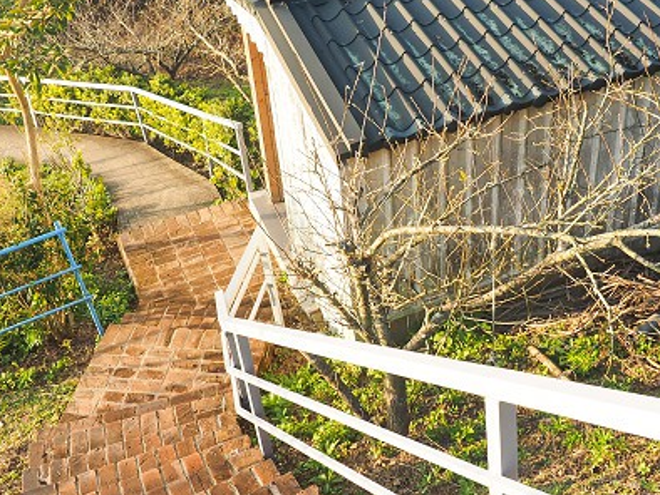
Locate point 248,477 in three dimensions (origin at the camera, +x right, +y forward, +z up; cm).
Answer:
(-47, 434, -133)

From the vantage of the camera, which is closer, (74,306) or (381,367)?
(381,367)

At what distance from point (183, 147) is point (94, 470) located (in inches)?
277

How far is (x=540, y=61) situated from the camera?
4.98 metres

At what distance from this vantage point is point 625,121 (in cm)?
534

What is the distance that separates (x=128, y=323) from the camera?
7285 mm

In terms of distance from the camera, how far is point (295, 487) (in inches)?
163

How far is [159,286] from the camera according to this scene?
778cm

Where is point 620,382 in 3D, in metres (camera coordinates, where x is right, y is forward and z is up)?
(2.07, 5.17, -0.95)

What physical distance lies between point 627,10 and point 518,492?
441cm

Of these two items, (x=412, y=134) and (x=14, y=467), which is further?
(x=14, y=467)

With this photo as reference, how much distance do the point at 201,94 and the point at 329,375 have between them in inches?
351

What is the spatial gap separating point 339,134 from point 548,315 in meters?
2.68

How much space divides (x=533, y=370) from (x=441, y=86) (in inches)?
89.0

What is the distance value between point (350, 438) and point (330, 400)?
0.58 meters

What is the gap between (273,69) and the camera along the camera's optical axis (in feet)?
19.3

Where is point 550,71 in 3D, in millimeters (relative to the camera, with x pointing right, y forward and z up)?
(1536, 4897, 1233)

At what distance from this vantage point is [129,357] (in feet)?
22.0

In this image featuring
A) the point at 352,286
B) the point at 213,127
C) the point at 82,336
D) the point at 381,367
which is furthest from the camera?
the point at 213,127

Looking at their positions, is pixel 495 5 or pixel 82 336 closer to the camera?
pixel 495 5

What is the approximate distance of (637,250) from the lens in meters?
6.19

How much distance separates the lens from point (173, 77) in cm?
1573

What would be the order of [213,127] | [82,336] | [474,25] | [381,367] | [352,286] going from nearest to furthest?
[381,367] < [352,286] < [474,25] < [82,336] < [213,127]
